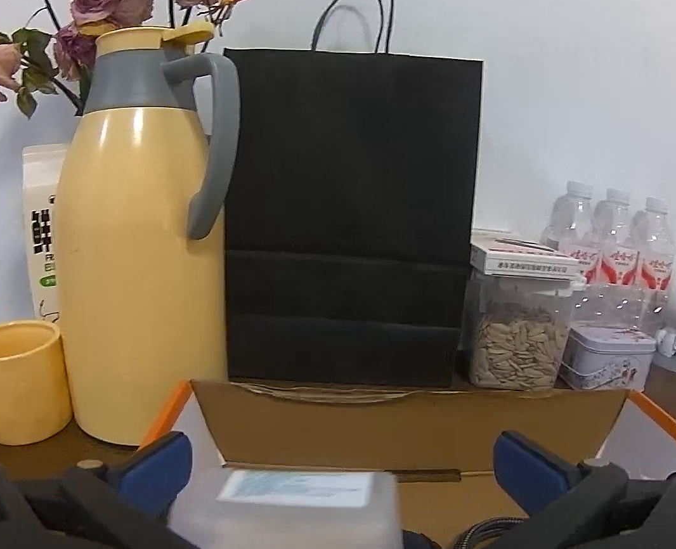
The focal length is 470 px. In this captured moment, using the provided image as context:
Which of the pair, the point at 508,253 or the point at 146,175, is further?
the point at 508,253

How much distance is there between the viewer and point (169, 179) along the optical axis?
306 mm

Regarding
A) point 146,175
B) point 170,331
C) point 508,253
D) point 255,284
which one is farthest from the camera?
point 255,284

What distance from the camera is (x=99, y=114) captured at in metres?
0.299

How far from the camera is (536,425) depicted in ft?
1.019

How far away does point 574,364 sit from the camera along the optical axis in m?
0.474

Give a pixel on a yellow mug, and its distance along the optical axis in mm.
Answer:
(7, 383), 291 mm

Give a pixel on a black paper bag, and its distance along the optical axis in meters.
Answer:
[353, 219], 0.450 meters

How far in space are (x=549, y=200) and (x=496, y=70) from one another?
17.8 centimetres

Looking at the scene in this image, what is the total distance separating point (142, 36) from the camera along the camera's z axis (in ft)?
0.959

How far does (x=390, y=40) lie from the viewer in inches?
20.37

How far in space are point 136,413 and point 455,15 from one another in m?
0.548

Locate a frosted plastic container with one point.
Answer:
(286, 520)

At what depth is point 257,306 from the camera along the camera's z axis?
1.517 feet

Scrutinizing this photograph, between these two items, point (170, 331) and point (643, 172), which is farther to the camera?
point (643, 172)

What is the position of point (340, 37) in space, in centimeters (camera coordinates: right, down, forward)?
(0.2, -28.2, 51.3)

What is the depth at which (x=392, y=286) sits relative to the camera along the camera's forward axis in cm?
45.8

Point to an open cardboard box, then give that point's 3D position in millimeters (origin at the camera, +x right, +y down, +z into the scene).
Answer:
(410, 425), at (49, 101, 306)

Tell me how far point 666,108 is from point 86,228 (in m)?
0.709

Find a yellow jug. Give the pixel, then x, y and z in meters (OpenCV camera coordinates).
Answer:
(144, 276), at (-0.133, -0.001, 0.307)

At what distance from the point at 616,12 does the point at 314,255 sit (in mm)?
538

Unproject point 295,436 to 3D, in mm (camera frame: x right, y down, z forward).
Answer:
(-29, 109, 306)

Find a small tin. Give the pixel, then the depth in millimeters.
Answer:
(607,358), 452 millimeters
